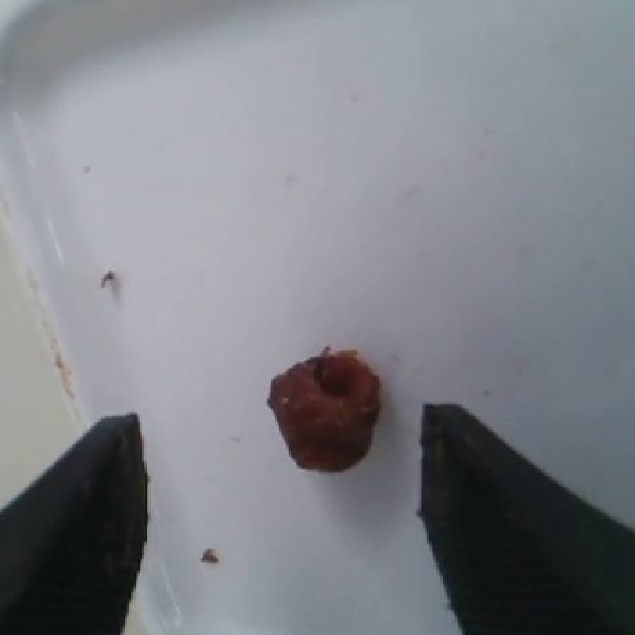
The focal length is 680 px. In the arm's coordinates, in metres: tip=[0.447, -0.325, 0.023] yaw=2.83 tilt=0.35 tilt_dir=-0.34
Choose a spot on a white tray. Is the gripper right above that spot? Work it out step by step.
White tray: pixel (447, 177)
Going straight down, the gripper lands at: (310, 406)
Offset right in the image ≈ 0.020 m
Offset up in the image ≈ 0.044 m
Image right, in the arm's axes = (cos(yaw), sin(yaw)) = (cos(2.83), sin(2.83)) = (-0.952, 0.307)
Image up, in the arm's axes = (-sin(yaw), cos(yaw)) = (-0.307, -0.952)
Move = offset right × image right + offset up × image up = 0.020 × (-0.952, 0.307) + 0.044 × (-0.307, -0.952) = (-0.033, -0.036) m
Target = tip + move = (0.447, -0.325) + (-0.033, -0.036) = (0.414, -0.361) m
Length of the move = √((-0.033)² + (-0.036)²) = 0.049 m
Lined up (within 0.02 m)? 0.049 ≥ 0.02, so no
